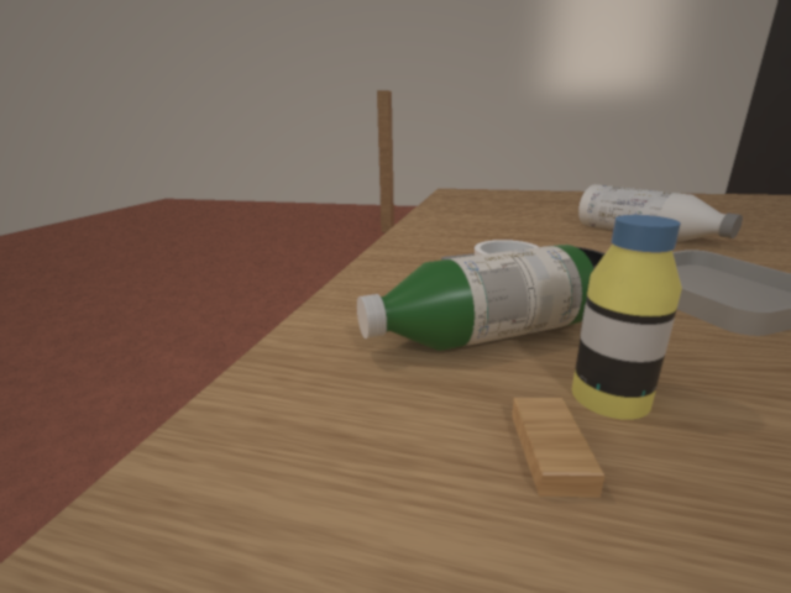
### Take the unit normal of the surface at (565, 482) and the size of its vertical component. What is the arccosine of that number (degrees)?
90 deg

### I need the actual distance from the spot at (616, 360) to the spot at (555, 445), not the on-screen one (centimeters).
6.4 cm

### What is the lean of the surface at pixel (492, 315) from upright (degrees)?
2 deg

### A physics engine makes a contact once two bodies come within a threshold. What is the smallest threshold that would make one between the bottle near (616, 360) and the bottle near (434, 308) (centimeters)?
4.4 cm

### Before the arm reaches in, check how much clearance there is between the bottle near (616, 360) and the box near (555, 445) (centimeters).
2.1 cm

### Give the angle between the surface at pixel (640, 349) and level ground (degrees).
90 deg

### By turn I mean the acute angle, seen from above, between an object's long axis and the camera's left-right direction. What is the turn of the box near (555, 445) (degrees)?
88 deg

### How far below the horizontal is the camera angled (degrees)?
22 deg

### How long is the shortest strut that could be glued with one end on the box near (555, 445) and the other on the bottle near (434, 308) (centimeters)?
6.4 cm

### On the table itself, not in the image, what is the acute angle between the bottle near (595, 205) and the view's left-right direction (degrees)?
55 deg

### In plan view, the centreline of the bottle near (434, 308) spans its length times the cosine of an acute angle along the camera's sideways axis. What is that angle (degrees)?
19 deg

